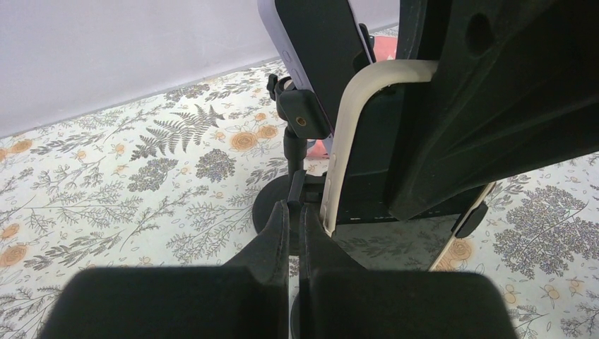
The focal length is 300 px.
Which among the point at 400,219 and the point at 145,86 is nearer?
the point at 400,219

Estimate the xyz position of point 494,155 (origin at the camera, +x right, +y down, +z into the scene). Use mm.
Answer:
(69, -6, 107)

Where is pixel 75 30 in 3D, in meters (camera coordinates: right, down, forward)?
(-0.334, -0.212, 0.445)

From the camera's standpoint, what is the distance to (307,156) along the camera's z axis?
0.44 meters

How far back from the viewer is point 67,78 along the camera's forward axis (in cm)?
48.5

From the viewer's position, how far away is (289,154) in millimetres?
286

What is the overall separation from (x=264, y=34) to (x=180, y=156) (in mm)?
295

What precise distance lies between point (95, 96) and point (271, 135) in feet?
1.07

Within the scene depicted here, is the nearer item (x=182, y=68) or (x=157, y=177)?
(x=157, y=177)

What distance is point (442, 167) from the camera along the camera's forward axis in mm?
107

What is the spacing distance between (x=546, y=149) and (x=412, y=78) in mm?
53

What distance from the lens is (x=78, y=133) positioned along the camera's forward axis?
489 mm

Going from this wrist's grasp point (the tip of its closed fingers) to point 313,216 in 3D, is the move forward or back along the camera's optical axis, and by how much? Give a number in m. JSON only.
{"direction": "back", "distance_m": 0.025}

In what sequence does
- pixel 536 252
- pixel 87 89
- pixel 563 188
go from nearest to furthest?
pixel 536 252 < pixel 563 188 < pixel 87 89

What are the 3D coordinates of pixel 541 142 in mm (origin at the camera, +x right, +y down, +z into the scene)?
(80, -10, 100)

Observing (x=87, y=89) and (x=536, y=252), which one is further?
(x=87, y=89)

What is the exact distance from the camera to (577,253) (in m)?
0.35

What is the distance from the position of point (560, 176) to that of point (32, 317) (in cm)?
66.6

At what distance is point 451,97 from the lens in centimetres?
8.1

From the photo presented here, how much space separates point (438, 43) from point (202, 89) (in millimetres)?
519

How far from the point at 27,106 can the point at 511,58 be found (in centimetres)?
65.0

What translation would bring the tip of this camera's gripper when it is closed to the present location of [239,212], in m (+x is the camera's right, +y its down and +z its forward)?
(-0.077, 0.032, 0.243)

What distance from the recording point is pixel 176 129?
0.49m

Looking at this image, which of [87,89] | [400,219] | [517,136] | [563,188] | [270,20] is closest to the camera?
[517,136]

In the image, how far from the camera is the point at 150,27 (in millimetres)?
487

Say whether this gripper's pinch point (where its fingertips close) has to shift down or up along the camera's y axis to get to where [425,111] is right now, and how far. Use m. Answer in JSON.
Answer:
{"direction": "up", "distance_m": 0.038}

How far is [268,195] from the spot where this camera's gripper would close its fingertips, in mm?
240
